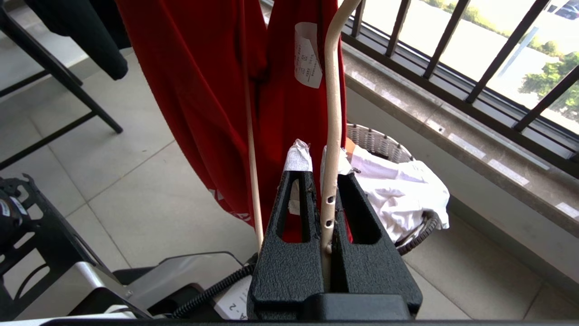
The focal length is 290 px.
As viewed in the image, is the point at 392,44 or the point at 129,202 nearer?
the point at 392,44

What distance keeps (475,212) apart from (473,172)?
171mm

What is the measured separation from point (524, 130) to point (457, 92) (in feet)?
0.568

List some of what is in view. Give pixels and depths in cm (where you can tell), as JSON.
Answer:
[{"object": "laundry basket", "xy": [384, 145], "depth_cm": 69.6}, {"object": "hanger", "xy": [334, 112]}]

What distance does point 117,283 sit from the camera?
0.431 metres

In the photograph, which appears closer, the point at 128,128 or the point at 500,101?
the point at 500,101

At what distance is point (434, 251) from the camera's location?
876mm

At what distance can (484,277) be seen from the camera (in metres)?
0.831

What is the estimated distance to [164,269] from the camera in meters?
0.649

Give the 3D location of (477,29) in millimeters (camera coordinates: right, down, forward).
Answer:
(422, -300, 665)

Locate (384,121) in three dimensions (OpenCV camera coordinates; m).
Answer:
(0.279, -0.124, 0.892)

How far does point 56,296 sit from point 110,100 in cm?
105.9

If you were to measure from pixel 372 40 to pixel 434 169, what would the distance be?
41.9 centimetres

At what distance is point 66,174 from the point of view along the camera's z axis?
1065 mm

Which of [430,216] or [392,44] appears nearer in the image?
[430,216]

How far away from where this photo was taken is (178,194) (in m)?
1.004

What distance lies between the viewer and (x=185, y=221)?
0.955 m

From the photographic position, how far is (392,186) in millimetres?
606
